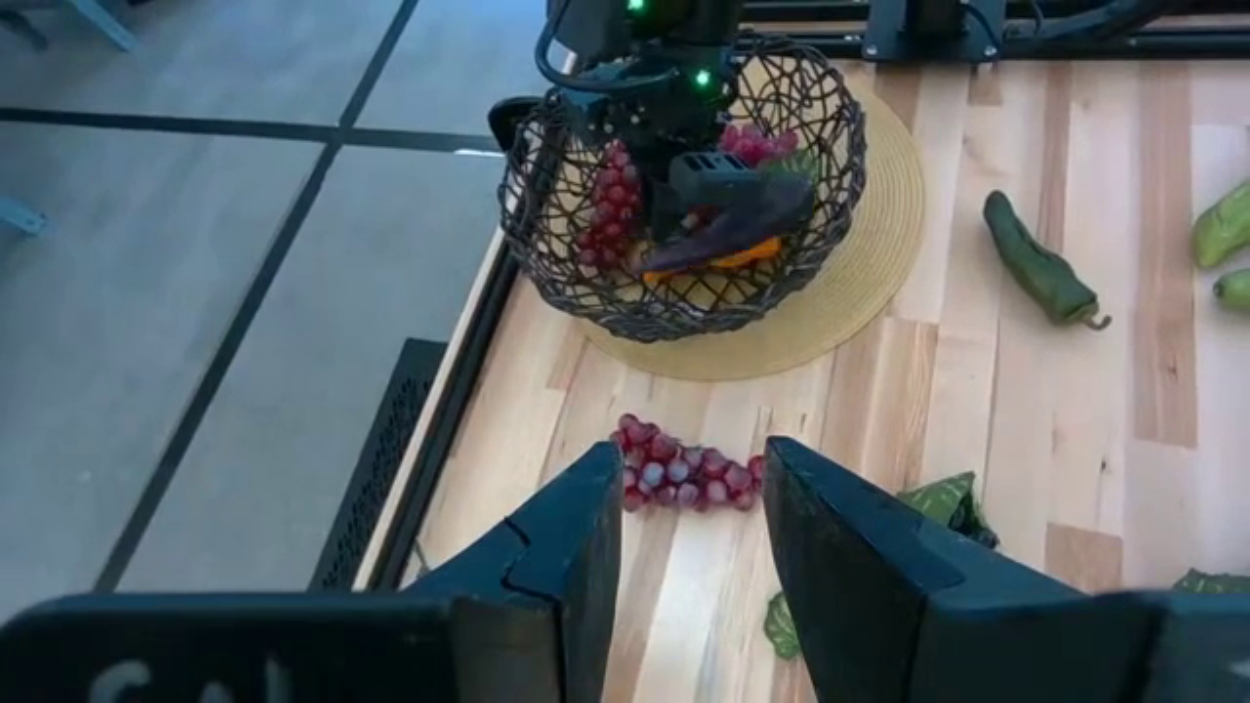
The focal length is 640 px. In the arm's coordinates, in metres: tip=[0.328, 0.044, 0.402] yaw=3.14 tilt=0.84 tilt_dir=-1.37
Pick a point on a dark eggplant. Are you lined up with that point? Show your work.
Dark eggplant: at (733, 202)
Where the gripper would land if lowered straight down: (772, 626)
Gap right in the picture ≈ 0.006 m (measured in the arm's xy plane; from this camera angle, the point appears left of the landing spot)
Gap up in the picture ≈ 0.251 m
Picture right, in the arm's axes = (cos(yaw), sin(yaw)) = (cos(3.14), sin(3.14)) = (-1.000, 0.002)
Picture up, in the arm's axes = (-sin(yaw), cos(yaw)) = (-0.002, -1.000)
Move = gap right · picture right + gap up · picture up = 0.006 · (-1.000, 0.002) + 0.251 · (-0.002, -1.000) = (-0.007, -0.251) m
New position = tip + move = (0.328, 0.044) + (-0.007, -0.251) = (0.321, -0.207) m
Length of the move = √((-0.007)² + (-0.251)²) = 0.251 m
Lined up (within 0.02 m)? 0.251 ≥ 0.02, so no
